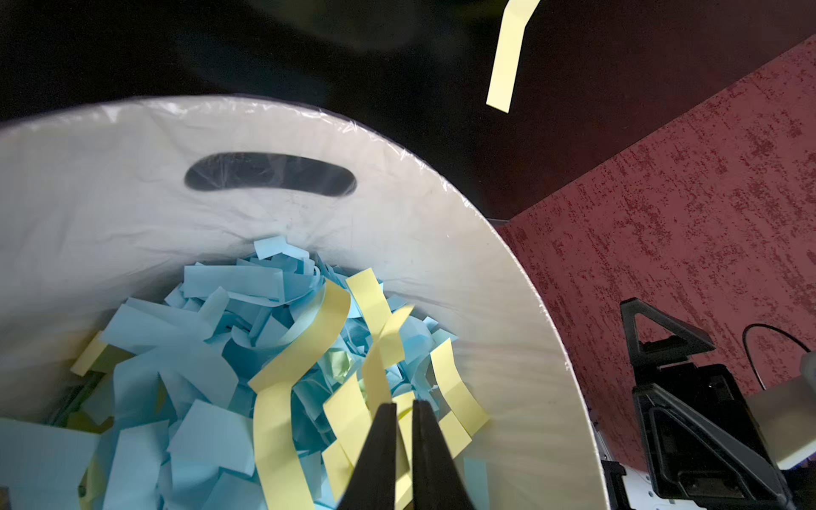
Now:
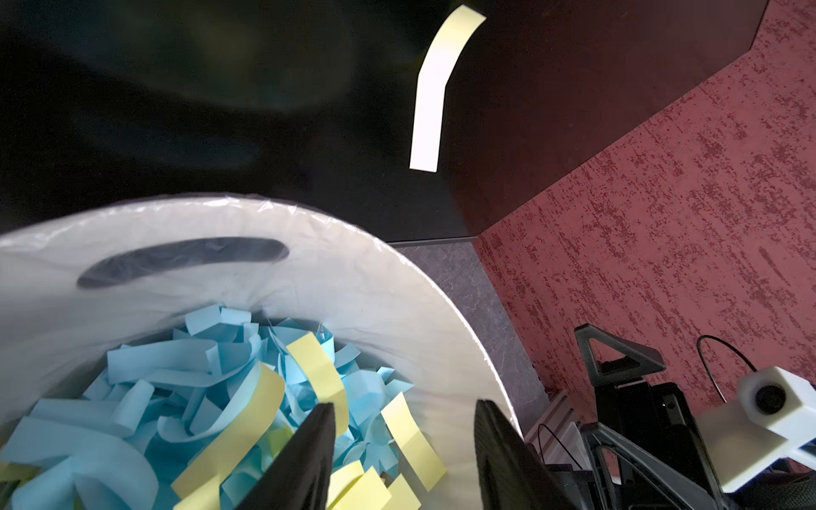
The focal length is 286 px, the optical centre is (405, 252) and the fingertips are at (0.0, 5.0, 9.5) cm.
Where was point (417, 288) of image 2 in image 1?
[475, 234]
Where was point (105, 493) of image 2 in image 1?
[185, 383]
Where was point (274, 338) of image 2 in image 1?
[332, 274]
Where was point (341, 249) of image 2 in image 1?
[406, 187]
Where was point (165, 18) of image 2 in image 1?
out of view
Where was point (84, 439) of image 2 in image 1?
[169, 334]
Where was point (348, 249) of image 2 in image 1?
[412, 188]
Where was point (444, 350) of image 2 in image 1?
[495, 300]
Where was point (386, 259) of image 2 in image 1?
[448, 201]
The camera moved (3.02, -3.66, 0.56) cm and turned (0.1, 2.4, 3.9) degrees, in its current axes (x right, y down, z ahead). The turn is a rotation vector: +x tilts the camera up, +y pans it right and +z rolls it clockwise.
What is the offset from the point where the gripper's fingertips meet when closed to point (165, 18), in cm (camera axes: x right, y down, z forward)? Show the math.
In image 1: out of view, so can't triangulate
Estimated depth ~ 9.1 cm
Right of the camera ~ -7.7 cm
Down from the camera ~ -7.0 cm
From the fingertips = (right, down, depth) - fingertips = (-7.7, -7.0, 9.1) - (0.0, 5.0, 9.5) = (-7.7, -12.0, -0.4) cm
Would the fingertips close on that exact spot? no
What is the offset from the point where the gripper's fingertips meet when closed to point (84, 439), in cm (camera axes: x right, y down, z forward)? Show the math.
In image 1: (169, 334)
Lens distortion: small
With the camera's turn undone = (169, 334) rotated by (-0.1, -2.4, -3.9) degrees = (154, 354)
Parallax in y = 354 - 439 = -85 px
Pixels from centre = 354 - 252 = 102 px
Depth = (focal length * move down - pixels from centre * move ahead) / parallax = (286 * (-3.66) - 102 * 0.56) / (-85) = (-1046.76 - 57.12) / (-85) = -1103.88 / (-85) = 13.0 cm
Right of the camera ~ -14.7 cm
Down from the camera ~ 7.9 cm
From the fingertips = (right, down, depth) - fingertips = (-14.7, 7.9, 13.0) - (0.0, 5.0, 9.5) = (-14.7, 2.9, 3.5) cm
Would the fingertips close on that exact spot? no
